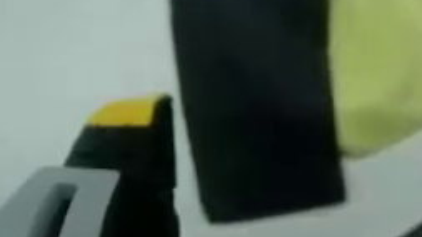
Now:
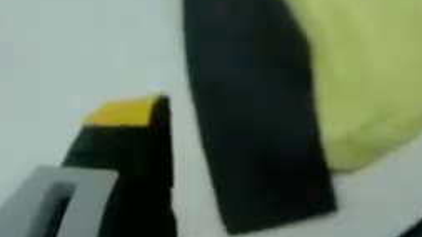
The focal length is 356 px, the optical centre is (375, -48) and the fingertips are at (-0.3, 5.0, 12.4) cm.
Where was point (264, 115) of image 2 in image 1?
[264, 74]
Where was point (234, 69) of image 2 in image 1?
[232, 5]
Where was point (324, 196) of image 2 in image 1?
[332, 182]
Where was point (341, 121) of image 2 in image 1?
[358, 89]
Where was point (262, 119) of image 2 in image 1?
[262, 78]
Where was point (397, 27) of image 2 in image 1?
out of view
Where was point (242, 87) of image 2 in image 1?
[241, 33]
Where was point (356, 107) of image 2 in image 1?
[376, 73]
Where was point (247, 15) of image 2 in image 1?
out of view
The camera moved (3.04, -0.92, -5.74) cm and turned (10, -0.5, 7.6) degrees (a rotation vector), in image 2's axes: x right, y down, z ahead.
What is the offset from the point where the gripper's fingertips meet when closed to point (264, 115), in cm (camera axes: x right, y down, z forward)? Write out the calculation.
Match in image 1: (264, 74)
Lens distortion: too large to triangulate
Depth by eye ~ 24.1 cm
Right of the camera ~ -8.4 cm
Down from the camera ~ 12.5 cm
From the fingertips = (right, down, depth) - fingertips = (-8.4, 12.5, 24.1) - (-0.3, 5.0, 12.4) = (-8.1, 7.5, 11.7) cm
If I closed now, would that point be between the fingertips? no
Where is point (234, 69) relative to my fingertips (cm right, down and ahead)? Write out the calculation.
Match in image 1: (232, 5)
Lens distortion: too large to triangulate
Depth by eye ~ 26.0 cm
Right of the camera ~ -11.4 cm
Down from the camera ~ 9.4 cm
From the fingertips = (right, down, depth) - fingertips = (-11.4, 9.4, 26.0) - (-0.3, 5.0, 12.4) = (-11.1, 4.4, 13.6) cm
If I closed now, would that point be between the fingertips? no
